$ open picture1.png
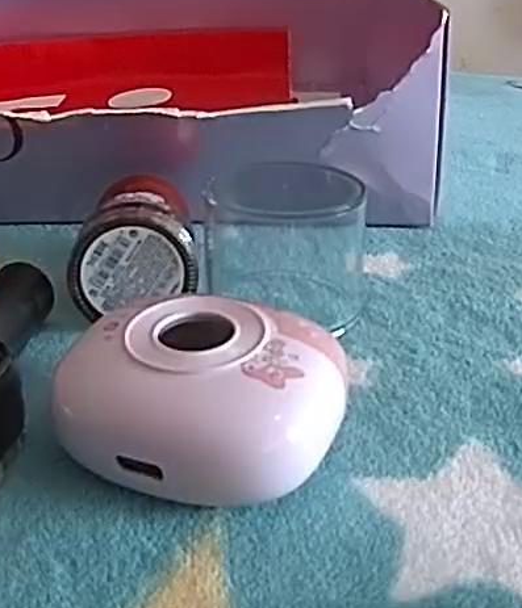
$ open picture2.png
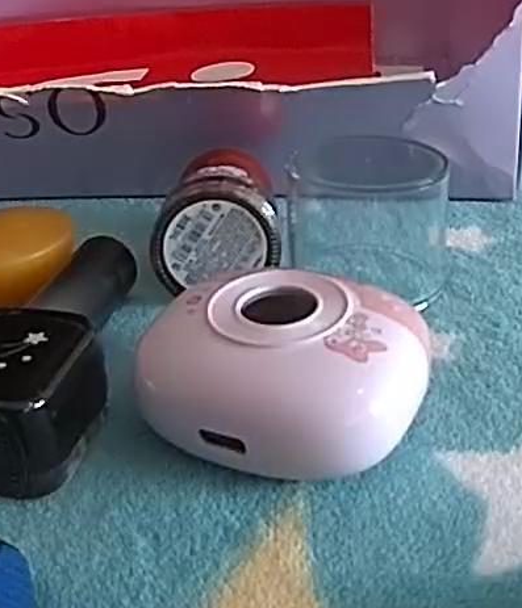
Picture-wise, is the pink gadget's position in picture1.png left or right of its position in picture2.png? left
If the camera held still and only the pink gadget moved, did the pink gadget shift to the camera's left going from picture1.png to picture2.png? no
